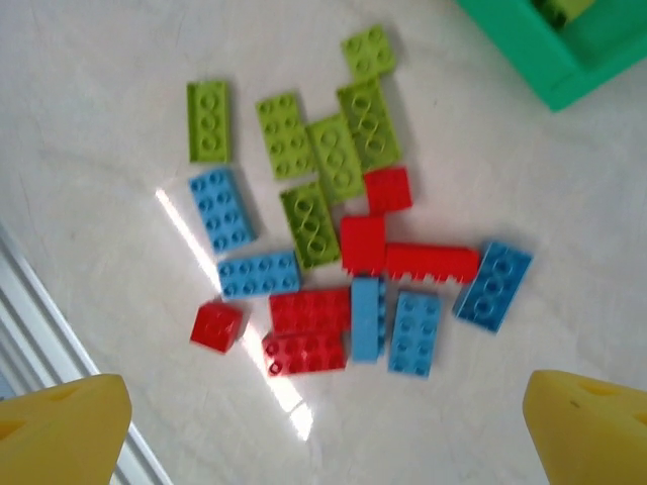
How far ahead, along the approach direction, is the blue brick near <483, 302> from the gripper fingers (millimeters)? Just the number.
174
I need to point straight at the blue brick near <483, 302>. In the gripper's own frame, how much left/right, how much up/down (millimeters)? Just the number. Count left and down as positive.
(-118, 94)
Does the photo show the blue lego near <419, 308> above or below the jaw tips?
above
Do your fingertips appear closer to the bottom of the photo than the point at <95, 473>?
no
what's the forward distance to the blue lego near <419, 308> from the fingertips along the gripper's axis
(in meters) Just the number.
0.178
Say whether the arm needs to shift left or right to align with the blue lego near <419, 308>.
right
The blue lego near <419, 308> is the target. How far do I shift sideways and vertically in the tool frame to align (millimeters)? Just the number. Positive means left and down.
(-73, 103)
